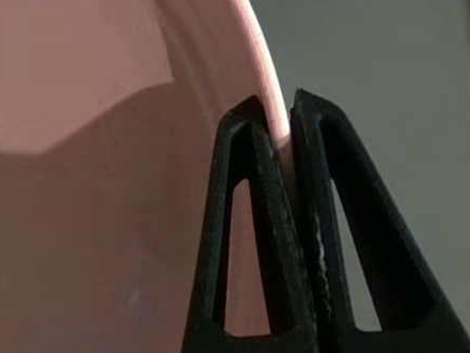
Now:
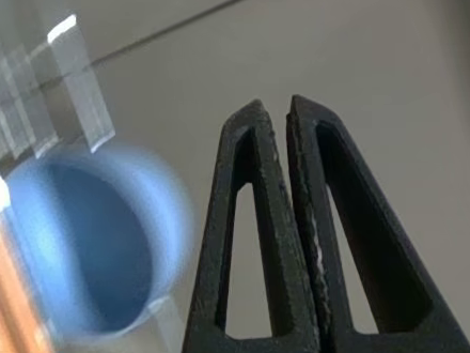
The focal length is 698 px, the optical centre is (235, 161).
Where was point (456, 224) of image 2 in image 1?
[405, 90]
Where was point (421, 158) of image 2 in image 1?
[373, 12]
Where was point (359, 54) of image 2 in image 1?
out of view
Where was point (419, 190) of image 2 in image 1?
[366, 51]
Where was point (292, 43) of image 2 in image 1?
out of view
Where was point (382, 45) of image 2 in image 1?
out of view
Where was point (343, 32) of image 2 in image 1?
out of view
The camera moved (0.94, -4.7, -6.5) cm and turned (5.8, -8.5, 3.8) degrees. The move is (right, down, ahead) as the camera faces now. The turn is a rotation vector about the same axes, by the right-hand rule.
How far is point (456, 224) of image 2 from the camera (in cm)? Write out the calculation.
Match in image 1: (405, 90)
Lens distortion: small
Without the rotation = (405, 90) rotated by (-5.8, 8.5, -3.8) degrees = (515, 144)
Disparity in y = 144 − 224 = -80 px
Pixels from centre = 144 − 161 = -17 px
Depth = (focal length × move down − pixels from centre × move ahead) / disparity = (698 × (-4.7) − (-17) × (-6.5)) / (-80) = (-3280.6 − 110.5) / (-80) = -3391.1 / (-80) = 42.4 cm
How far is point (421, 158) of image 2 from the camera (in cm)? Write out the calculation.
Match in image 1: (373, 12)
Lens distortion: small
Without the rotation = (373, 12) rotated by (-5.8, 8.5, -3.8) degrees = (473, 68)
Disparity in y = 68 − 158 = -90 px
Pixels from centre = 68 − 161 = -93 px
Depth = (focal length × move down − pixels from centre × move ahead) / disparity = (698 × (-4.7) − (-93) × (-6.5)) / (-90) = (-3280.6 − 604.5) / (-90) = -3885.1 / (-90) = 43.2 cm
